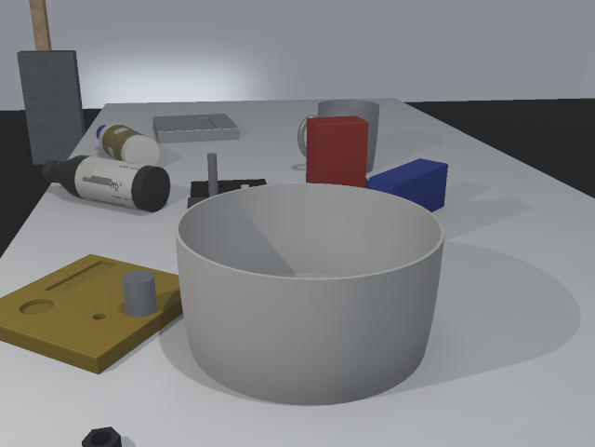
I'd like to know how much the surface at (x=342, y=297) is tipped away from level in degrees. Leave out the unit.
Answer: 90
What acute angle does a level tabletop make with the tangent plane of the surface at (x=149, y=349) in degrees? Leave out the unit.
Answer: 0
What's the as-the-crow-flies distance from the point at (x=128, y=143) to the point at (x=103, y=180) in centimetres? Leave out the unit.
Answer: 16.3
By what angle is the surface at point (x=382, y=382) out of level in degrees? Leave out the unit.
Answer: 82
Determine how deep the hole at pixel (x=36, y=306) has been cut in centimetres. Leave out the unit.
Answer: 0.4
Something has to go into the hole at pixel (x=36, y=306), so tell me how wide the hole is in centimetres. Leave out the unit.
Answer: 2.7
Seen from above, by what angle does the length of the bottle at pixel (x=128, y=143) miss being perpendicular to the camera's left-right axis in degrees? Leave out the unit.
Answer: 35
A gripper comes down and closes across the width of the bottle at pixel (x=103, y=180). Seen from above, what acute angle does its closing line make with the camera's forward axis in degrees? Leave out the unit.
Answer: 26
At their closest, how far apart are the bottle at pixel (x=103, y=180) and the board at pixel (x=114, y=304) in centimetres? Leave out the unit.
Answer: 14.2
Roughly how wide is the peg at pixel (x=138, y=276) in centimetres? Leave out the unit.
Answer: 2.5
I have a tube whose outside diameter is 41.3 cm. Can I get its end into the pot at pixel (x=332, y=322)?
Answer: no
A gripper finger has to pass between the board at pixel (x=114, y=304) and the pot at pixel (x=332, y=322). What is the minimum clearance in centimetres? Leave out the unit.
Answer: 1.2
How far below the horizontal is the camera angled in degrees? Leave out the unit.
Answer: 21
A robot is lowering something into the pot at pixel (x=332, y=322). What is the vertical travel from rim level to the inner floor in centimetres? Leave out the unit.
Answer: 8.7
